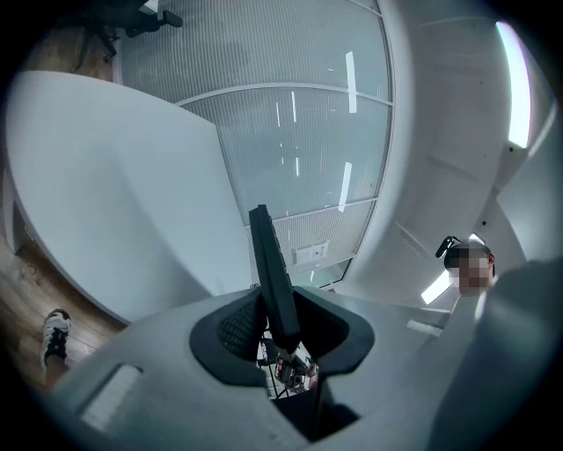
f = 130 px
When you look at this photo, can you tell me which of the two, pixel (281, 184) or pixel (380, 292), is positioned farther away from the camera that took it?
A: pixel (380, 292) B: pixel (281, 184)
A
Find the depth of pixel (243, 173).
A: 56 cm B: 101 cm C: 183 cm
B
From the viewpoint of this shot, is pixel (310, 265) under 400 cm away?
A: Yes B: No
A
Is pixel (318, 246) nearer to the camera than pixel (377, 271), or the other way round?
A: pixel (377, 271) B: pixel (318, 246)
B
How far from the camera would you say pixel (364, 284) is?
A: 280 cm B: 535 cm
A
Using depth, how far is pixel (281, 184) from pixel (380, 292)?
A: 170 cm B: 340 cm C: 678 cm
B
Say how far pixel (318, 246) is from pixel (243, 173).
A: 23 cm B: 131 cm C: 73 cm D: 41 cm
B
